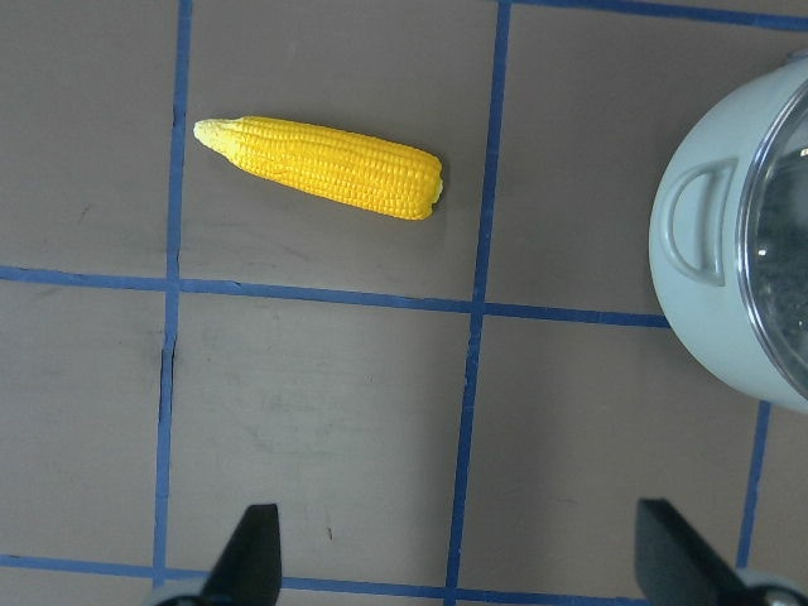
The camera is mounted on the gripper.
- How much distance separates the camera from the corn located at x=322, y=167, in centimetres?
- around 40.5 centimetres
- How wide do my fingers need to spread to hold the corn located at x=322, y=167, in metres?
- around 0.048 metres
